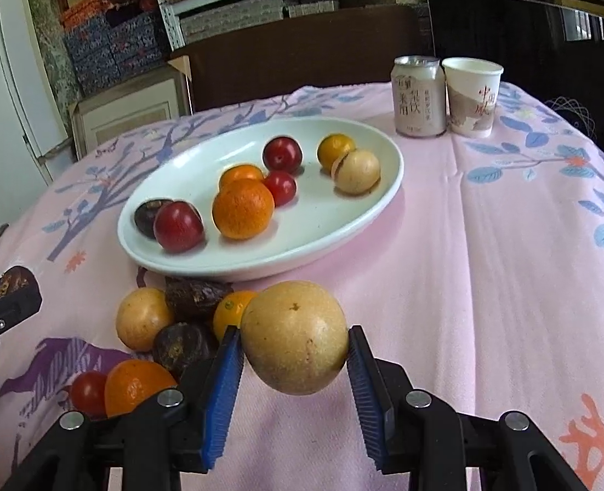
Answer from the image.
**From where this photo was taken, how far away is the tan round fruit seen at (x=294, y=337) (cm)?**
10.4 cm

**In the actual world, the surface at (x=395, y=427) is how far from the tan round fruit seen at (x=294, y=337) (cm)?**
4.4 cm

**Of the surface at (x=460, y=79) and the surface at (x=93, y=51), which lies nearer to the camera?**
the surface at (x=460, y=79)

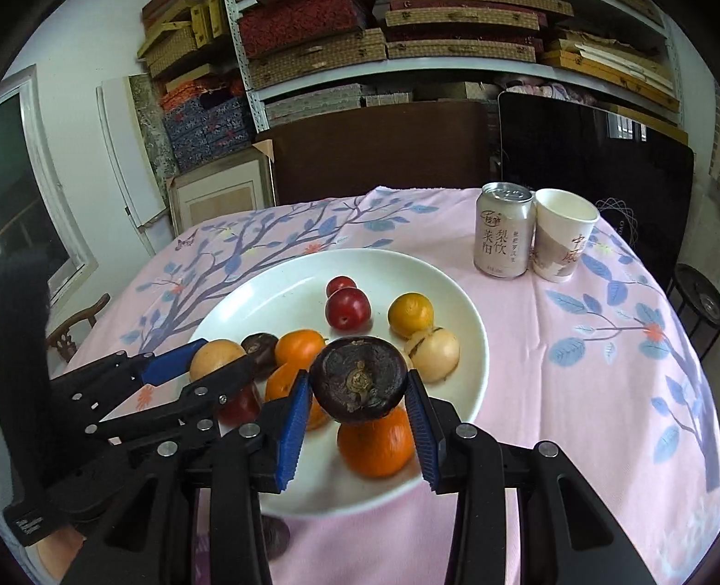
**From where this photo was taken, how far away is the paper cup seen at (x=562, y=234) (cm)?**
21.7 cm

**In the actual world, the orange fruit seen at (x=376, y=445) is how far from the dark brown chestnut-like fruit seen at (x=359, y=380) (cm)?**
5.2 cm

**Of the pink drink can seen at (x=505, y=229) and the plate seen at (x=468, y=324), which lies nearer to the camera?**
the plate

